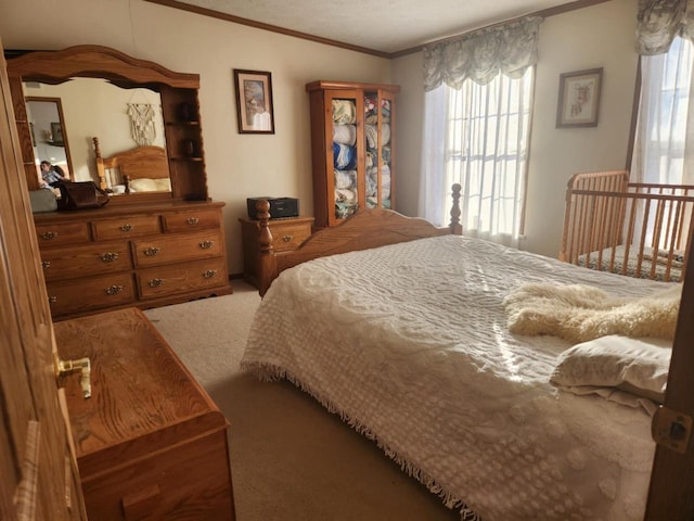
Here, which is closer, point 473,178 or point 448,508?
point 448,508

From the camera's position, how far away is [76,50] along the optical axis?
321 cm

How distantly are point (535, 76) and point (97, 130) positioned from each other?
11.8 feet

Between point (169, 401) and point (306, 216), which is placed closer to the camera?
point (169, 401)

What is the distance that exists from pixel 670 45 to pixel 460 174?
1899mm

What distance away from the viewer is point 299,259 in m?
2.53

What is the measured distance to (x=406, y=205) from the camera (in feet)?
17.1

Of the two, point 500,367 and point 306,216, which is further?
point 306,216

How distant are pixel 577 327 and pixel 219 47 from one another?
3.78m

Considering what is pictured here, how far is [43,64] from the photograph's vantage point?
3.14 metres

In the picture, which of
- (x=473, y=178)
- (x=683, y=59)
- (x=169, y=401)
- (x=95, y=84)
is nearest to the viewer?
(x=169, y=401)

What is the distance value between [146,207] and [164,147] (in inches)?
26.3

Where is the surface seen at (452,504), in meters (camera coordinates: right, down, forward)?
(0.34, 0.77, 1.41)

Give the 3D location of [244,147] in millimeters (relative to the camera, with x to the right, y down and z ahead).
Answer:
(-981, -1085, 4238)

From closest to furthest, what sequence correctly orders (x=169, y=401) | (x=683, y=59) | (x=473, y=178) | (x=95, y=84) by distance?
(x=169, y=401), (x=683, y=59), (x=95, y=84), (x=473, y=178)

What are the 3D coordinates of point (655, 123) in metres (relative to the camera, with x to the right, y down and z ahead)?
(2.15, -0.96, 3.09)

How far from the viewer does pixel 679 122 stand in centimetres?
299

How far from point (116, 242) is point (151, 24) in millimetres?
1828

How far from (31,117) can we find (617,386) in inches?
156

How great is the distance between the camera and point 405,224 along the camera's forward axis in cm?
292

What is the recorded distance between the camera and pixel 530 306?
1665 mm

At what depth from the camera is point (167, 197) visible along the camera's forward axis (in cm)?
394

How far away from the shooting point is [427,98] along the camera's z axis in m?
4.63
